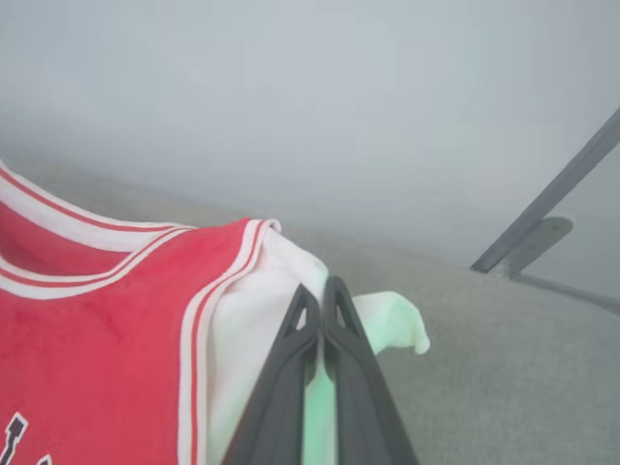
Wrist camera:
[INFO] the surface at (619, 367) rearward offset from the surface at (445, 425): 3.3 centimeters
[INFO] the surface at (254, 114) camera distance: 32.4 centimeters
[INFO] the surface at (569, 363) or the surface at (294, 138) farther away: The surface at (294, 138)
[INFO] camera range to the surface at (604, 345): 25.3 centimeters
